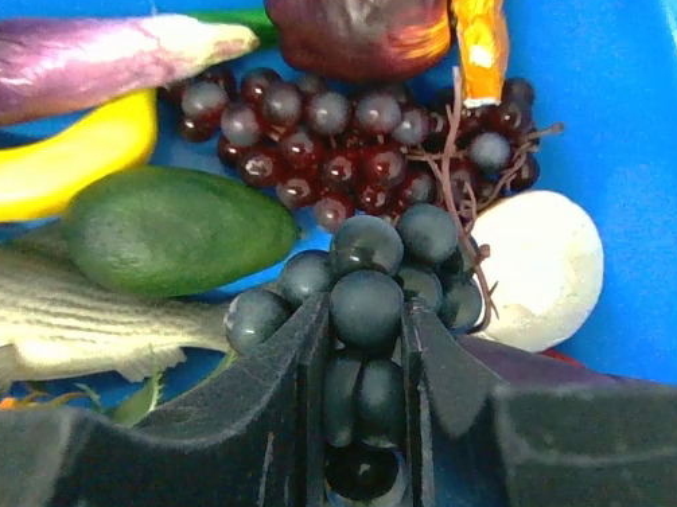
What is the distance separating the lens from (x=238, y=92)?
281 mm

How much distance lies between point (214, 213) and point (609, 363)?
0.663 ft

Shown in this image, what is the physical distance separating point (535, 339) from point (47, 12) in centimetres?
26.4

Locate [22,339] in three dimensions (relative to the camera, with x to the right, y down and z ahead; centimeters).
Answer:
(-12.8, 3.5, 25.0)

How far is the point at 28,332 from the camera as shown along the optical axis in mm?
252

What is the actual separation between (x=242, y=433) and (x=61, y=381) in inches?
9.24

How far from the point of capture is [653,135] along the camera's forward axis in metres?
0.228

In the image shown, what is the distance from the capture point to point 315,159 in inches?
10.63

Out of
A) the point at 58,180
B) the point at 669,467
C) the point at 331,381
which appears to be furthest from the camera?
the point at 58,180

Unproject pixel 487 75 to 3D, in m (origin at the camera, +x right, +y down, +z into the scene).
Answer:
(0.066, -0.078, 0.249)

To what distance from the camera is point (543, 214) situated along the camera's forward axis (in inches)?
10.33

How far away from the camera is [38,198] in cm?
26.0

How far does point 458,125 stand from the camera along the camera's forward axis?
0.891ft

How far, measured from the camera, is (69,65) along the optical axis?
24.1cm

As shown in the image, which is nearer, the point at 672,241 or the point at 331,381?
the point at 331,381

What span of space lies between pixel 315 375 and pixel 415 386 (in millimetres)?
17

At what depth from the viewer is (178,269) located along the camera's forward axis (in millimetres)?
248

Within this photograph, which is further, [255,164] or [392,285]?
[255,164]

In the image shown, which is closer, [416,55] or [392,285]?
[392,285]

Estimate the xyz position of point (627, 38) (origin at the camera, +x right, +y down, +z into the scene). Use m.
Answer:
(0.119, -0.089, 0.227)

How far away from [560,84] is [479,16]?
5.9 centimetres

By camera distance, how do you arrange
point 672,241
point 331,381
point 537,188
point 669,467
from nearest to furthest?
point 669,467 → point 331,381 → point 672,241 → point 537,188

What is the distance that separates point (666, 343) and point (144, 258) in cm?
22.7
